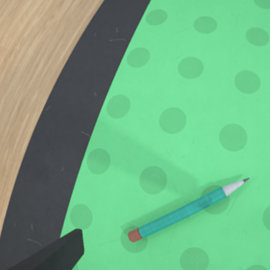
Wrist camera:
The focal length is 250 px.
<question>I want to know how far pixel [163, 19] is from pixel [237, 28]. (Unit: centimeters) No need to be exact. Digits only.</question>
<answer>7</answer>
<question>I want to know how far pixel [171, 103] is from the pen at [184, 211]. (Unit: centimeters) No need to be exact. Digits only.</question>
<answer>8</answer>
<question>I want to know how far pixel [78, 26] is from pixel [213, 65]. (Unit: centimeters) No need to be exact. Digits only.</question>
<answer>105</answer>
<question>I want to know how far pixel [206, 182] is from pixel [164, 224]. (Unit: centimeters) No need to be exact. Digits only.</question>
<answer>4</answer>
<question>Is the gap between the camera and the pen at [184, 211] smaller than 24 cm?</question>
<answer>yes</answer>
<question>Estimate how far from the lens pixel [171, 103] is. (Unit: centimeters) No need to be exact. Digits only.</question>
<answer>19</answer>
